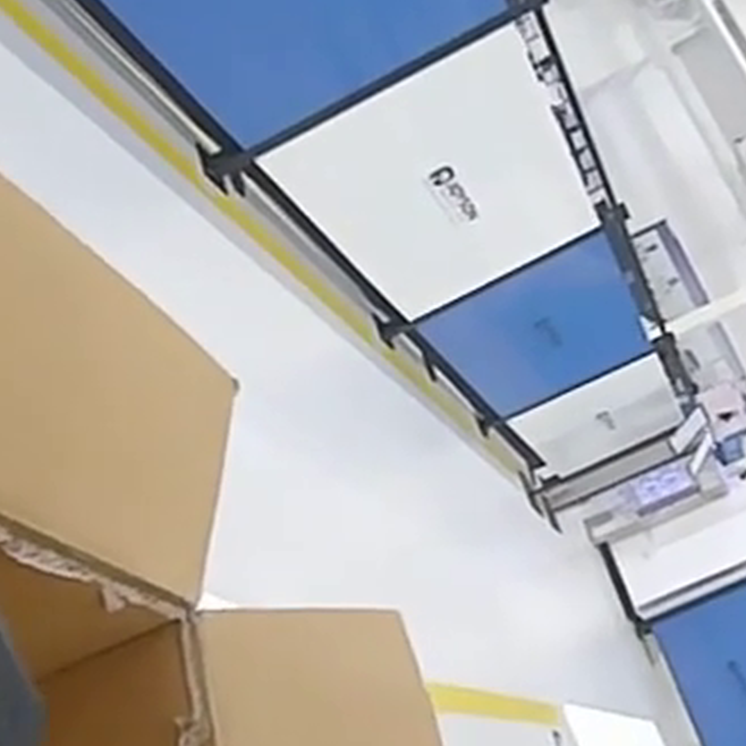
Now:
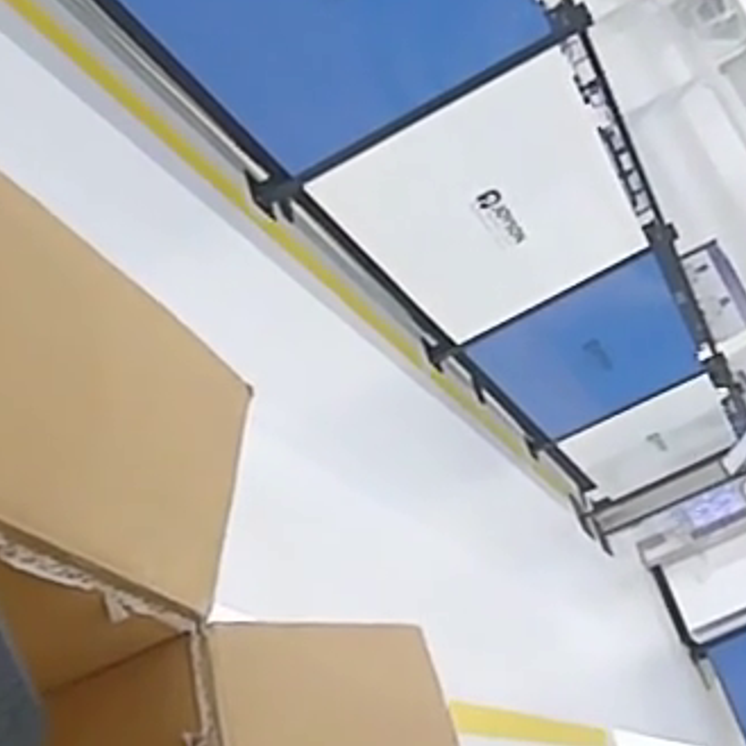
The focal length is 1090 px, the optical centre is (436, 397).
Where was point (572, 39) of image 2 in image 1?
[527, 16]
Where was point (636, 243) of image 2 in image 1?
[587, 222]
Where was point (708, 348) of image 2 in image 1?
[657, 327]
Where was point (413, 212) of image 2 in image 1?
[365, 187]
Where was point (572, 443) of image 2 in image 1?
[522, 420]
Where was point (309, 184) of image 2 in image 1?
[261, 158]
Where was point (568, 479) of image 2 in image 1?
[517, 456]
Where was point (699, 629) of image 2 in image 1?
[645, 605]
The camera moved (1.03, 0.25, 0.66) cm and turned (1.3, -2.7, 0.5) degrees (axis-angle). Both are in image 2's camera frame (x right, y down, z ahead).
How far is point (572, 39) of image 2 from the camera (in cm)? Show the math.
Match in image 1: (527, 16)
Lens distortion: small
With the camera's turn undone = (527, 16) rotated by (-1.3, 2.7, -0.5) degrees = (575, 41)
Disparity in x = 575 - 572 = 3 px, too small to triangulate
Depth ≈ 324.6 cm
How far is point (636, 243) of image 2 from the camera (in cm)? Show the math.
Match in image 1: (587, 222)
Lens distortion: small
With the camera's turn undone = (587, 222) rotated by (-1.3, 2.7, -0.5) degrees = (638, 245)
Disparity in x = 638 - 636 = 2 px, too small to triangulate
Depth ≈ 430.3 cm
